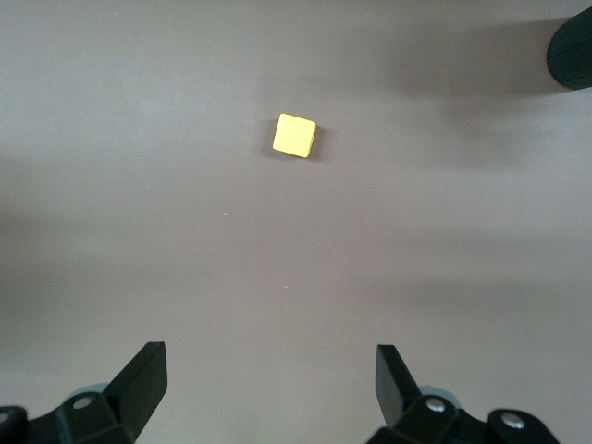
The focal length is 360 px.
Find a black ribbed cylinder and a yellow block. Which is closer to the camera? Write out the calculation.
Black ribbed cylinder: at (570, 46), depth ≈ 43.6 cm
Yellow block: at (294, 133), depth ≈ 48.7 cm
Comparison: 43.6 < 48.7
Closer: black ribbed cylinder
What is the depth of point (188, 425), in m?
0.64
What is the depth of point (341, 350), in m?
0.59
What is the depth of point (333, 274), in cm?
56.9
